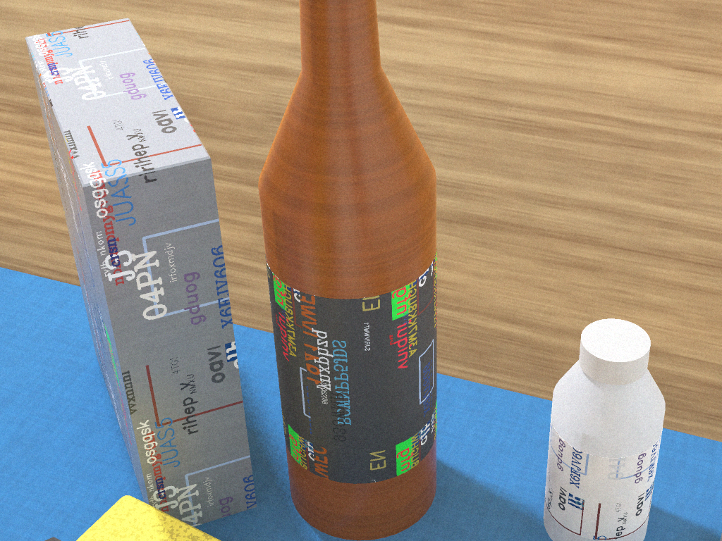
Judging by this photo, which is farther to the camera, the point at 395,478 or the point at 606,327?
the point at 395,478

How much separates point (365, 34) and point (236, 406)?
0.647 feet

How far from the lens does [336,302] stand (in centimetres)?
48.8

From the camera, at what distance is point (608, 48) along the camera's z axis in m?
0.657

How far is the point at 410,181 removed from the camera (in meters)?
0.473

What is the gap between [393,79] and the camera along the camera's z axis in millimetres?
725

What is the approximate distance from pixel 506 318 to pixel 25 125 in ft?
1.274

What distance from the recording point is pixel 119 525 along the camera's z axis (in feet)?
1.770

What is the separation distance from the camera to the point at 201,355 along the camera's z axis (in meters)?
0.527

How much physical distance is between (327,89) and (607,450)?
0.203 metres

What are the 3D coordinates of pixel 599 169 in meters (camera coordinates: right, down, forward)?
(0.144, -0.061, 0.703)

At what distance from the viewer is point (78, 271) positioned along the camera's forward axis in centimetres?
64.8

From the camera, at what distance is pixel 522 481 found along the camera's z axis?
0.603 m

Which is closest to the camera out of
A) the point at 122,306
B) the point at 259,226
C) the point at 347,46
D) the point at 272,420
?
the point at 347,46

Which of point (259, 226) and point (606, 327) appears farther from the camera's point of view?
point (259, 226)

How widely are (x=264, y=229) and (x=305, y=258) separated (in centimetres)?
2.9

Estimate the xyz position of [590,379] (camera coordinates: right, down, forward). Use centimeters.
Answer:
(10.1, 4.8, 51.3)
